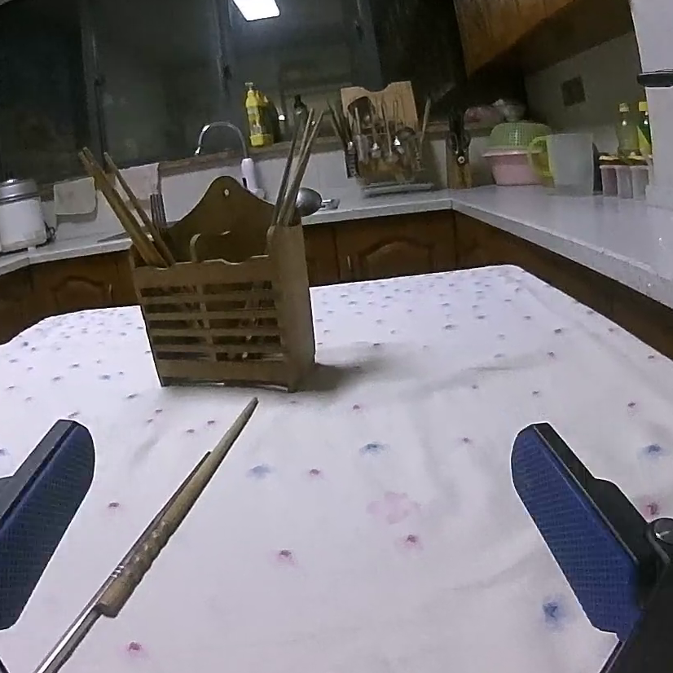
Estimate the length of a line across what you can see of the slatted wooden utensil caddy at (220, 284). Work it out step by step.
True span ~ 18.5 cm
Edges: (209, 186), (232, 383)
Span in pixels = sqrt((232 - 209)**2 + (383 - 186)**2) = 198 px
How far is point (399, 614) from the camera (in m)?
0.171
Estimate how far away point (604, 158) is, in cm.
101.8
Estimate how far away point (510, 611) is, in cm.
15.8
